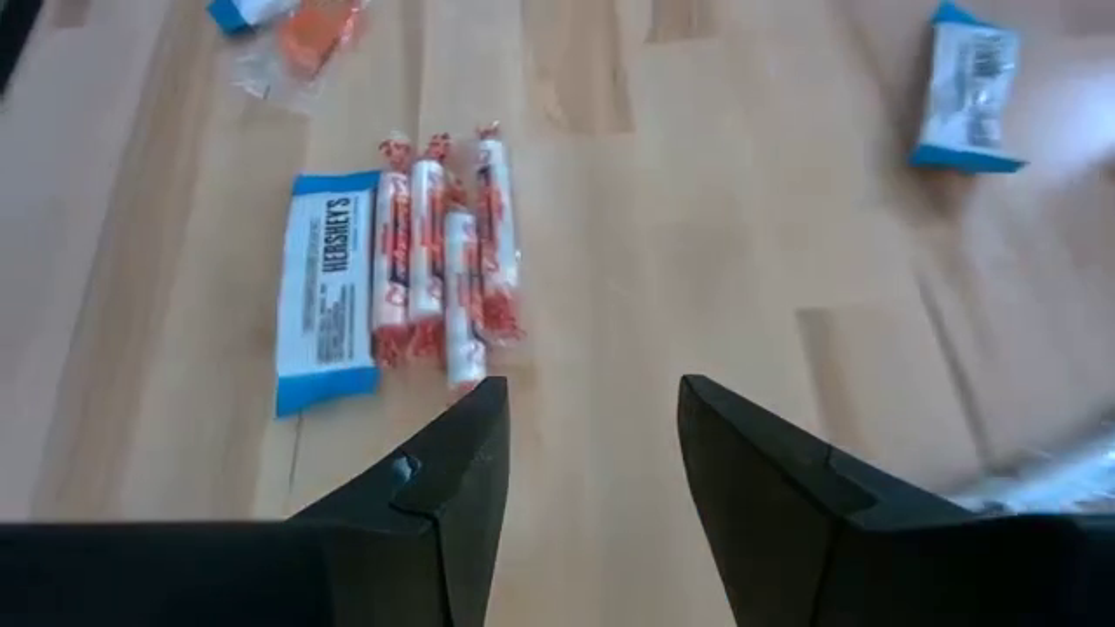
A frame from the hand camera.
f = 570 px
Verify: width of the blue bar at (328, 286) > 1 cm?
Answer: Yes.
